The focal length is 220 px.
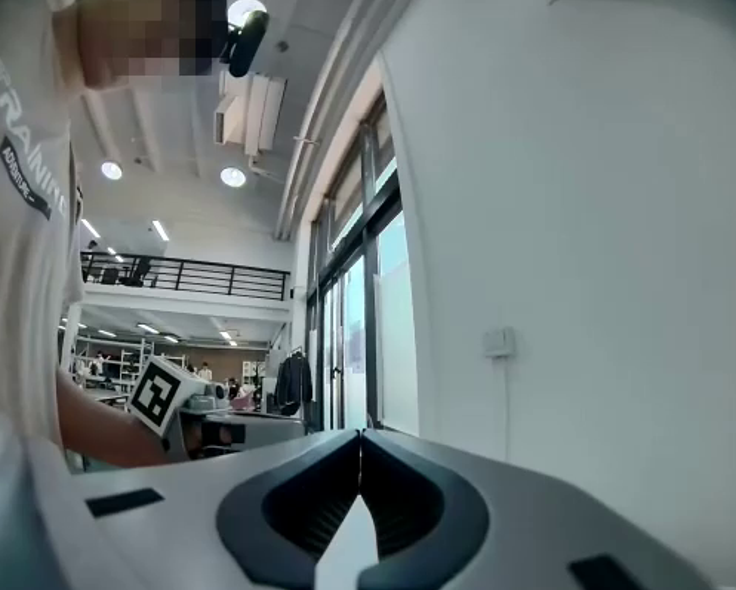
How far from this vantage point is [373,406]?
175.4 cm

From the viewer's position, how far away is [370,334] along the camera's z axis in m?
1.977

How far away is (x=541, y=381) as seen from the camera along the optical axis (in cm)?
46.7

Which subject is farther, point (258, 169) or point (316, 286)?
point (258, 169)

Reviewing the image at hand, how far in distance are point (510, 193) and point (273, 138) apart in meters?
4.643

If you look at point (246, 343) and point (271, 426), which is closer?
point (271, 426)

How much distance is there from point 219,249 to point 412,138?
17.395ft

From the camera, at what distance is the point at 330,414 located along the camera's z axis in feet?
8.269

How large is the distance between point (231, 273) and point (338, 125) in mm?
3960

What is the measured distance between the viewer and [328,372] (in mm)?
2983

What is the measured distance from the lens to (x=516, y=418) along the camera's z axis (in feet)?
1.646

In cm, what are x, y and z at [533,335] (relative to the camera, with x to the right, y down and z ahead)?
(45.1, 10.0, 51.5)

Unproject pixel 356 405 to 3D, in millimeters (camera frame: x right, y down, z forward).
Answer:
(-122, 1128, 2098)

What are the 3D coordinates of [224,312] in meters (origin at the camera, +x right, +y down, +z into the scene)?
(-3.272, 0.325, 4.545)

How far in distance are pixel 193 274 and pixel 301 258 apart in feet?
8.934

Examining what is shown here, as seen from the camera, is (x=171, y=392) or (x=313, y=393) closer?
(x=171, y=392)

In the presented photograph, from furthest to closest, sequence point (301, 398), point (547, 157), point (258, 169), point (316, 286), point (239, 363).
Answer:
point (239, 363)
point (258, 169)
point (316, 286)
point (301, 398)
point (547, 157)

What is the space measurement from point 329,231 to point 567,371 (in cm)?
400.1

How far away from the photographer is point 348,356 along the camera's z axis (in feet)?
7.878

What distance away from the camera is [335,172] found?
3876 millimetres

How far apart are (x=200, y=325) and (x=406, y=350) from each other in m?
5.631

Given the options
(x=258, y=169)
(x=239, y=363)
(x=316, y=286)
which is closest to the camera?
(x=316, y=286)

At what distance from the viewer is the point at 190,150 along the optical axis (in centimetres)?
375.9
